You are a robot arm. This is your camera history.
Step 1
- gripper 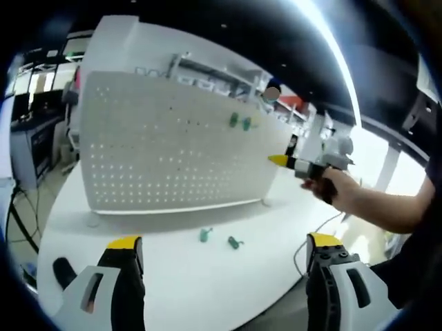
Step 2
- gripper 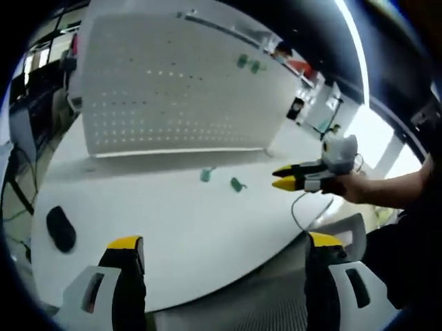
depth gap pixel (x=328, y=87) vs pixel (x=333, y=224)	129.5 inches.
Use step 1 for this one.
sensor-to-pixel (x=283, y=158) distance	12.1 inches.
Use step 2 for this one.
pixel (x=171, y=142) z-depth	16.3 inches.
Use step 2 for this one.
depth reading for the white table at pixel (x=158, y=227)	9.8 inches.
